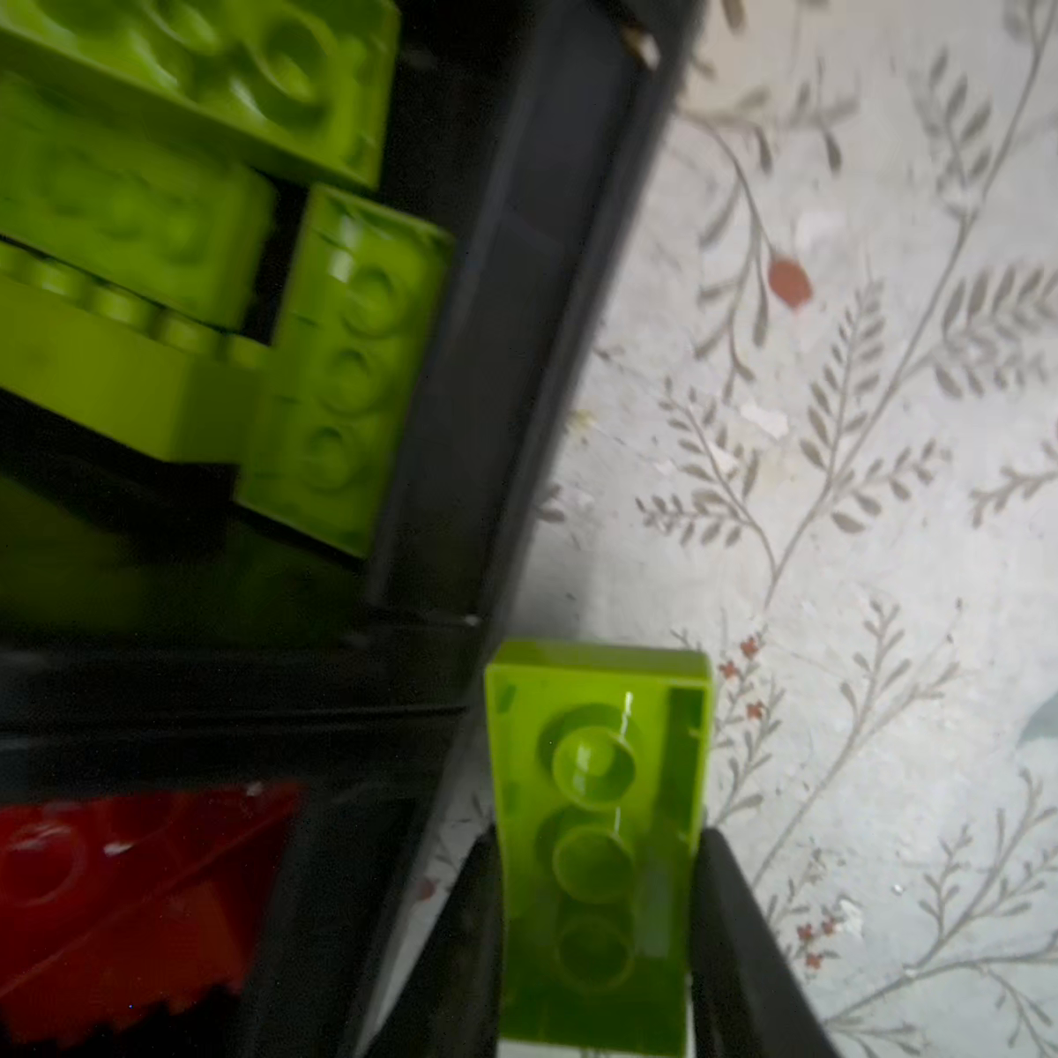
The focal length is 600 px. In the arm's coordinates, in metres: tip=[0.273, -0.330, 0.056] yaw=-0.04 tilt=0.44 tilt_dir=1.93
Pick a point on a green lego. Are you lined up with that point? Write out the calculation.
Green lego: at (597, 733)
Going straight down, the gripper lands at: (591, 864)
Error right in the picture ~ 0.002 m
Error up in the picture ~ 0.023 m
Picture right, in the arm's axes = (cos(yaw), sin(yaw)) = (cos(-0.04), sin(-0.04)) = (0.999, -0.040)
Picture up, in the arm's axes = (-sin(yaw), cos(yaw)) = (0.040, 0.999)
Move = error right * picture right + error up * picture up = 0.002 * (0.999, -0.040) + 0.023 * (0.040, 0.999) = (0.003, 0.023) m
New position = tip + move = (0.273, -0.330) + (0.003, 0.023) = (0.276, -0.307) m
Length of the move = sqrt(0.003**2 + 0.023**2) = 0.023 m
Lined up (within 0.02 m)? 0.023 >= 0.02, so no
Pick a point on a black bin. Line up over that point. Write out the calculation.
Black bin: at (516, 320)
Going straight down, the gripper lands at: (591, 864)
Error right in the picture ~ -0.012 m
Error up in the picture ~ 0.081 m
Picture right, in the arm's axes = (cos(yaw), sin(yaw)) = (cos(-0.04), sin(-0.04)) = (0.999, -0.040)
Picture up, in the arm's axes = (-sin(yaw), cos(yaw)) = (0.040, 0.999)
Move = error right * picture right + error up * picture up = -0.012 * (0.999, -0.040) + 0.081 * (0.040, 0.999) = (-0.009, 0.081) m
New position = tip + move = (0.273, -0.330) + (-0.009, 0.081) = (0.264, -0.249) m
Length of the move = sqrt((-0.009)**2 + 0.081**2) = 0.081 m
Lined up before moving (within 0.02 m)? 0.081 >= 0.02, so no
